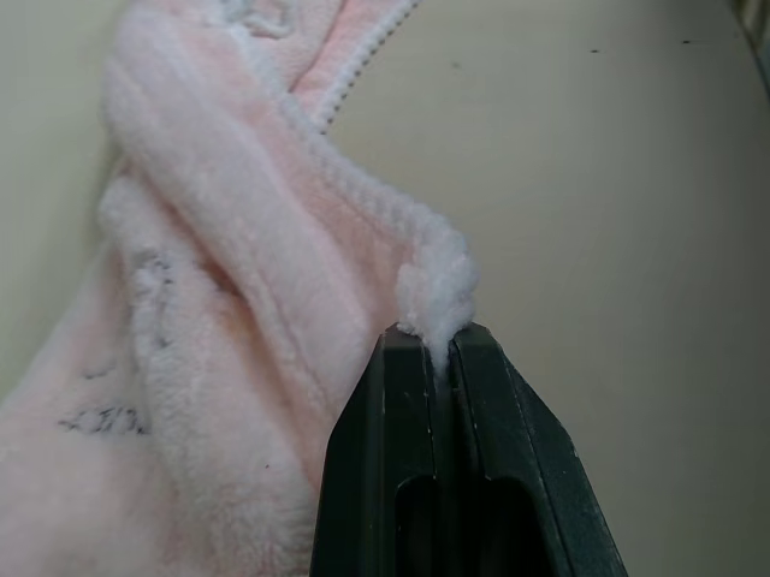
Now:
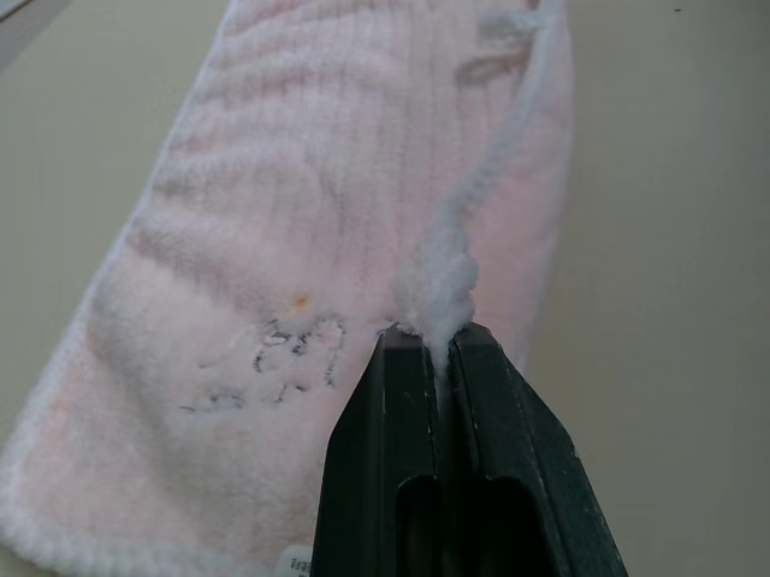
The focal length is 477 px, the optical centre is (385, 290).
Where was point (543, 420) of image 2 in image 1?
on the gripper
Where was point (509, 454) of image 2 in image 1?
on the gripper
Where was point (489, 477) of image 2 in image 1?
on the gripper
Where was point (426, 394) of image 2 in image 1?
on the gripper
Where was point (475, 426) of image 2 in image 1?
on the gripper
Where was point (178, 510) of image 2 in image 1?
out of view
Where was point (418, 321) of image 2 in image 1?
moved
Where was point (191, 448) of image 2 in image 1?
out of view
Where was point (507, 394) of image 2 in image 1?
on the gripper
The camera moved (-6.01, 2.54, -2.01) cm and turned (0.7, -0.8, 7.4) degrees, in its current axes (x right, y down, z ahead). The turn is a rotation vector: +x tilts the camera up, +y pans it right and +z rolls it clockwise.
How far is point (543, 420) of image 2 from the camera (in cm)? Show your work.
Match in image 1: it moves with the camera, so can't triangulate
Estimated depth ~ 6.7 cm
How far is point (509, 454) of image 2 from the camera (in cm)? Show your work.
Match in image 1: it moves with the camera, so can't triangulate
Estimated depth ~ 6.0 cm
